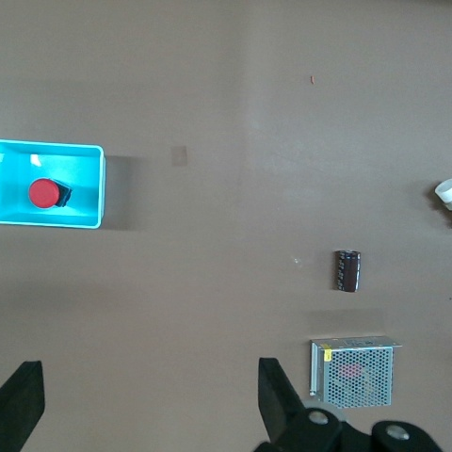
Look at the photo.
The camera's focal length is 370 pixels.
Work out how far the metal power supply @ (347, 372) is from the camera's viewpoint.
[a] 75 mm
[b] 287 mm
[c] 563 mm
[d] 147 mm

[c] 563 mm

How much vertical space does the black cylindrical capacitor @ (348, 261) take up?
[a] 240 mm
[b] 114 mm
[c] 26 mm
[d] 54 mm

[c] 26 mm

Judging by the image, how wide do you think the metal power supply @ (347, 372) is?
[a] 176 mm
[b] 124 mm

[b] 124 mm

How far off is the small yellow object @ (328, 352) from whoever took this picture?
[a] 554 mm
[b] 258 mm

[a] 554 mm

